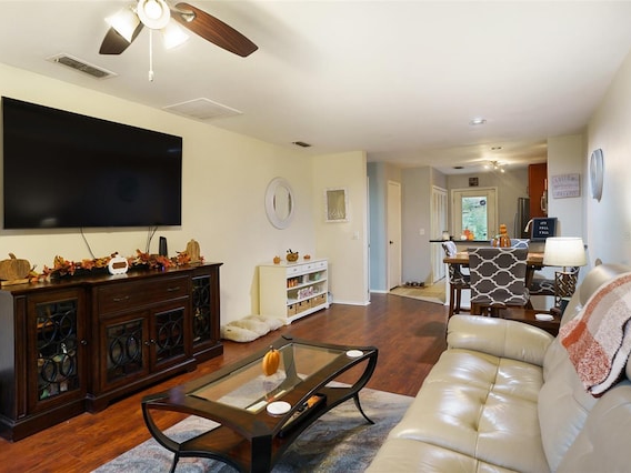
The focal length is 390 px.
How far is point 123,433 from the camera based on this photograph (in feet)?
7.63

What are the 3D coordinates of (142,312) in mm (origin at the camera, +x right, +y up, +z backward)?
(-1303, -574, -2945)

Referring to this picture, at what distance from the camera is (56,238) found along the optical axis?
2.92 m

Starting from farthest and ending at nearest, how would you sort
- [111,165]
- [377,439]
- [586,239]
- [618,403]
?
1. [586,239]
2. [111,165]
3. [377,439]
4. [618,403]

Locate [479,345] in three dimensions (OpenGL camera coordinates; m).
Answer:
(0.99, -0.66, -2.40)

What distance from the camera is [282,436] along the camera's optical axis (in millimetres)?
1830

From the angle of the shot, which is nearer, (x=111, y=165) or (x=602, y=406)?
(x=602, y=406)

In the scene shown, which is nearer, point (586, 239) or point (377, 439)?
point (377, 439)

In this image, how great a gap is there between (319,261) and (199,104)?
288 cm

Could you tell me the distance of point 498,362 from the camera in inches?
89.3

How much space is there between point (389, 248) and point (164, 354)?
16.4 ft

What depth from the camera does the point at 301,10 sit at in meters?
2.04

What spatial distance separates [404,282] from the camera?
8.03 metres

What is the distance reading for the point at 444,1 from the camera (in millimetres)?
2007

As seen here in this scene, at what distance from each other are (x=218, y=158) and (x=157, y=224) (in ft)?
3.98

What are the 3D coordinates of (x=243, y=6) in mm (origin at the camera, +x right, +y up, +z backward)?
(-368, 1181, -2010)

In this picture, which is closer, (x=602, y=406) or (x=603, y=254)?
(x=602, y=406)

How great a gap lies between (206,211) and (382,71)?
2.38 metres

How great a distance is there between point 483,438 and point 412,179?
6999 millimetres

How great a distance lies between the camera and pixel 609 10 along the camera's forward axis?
213 cm

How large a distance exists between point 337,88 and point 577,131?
3.53 meters

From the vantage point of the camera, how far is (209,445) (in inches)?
70.8

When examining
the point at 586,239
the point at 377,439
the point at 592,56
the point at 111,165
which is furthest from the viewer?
the point at 586,239
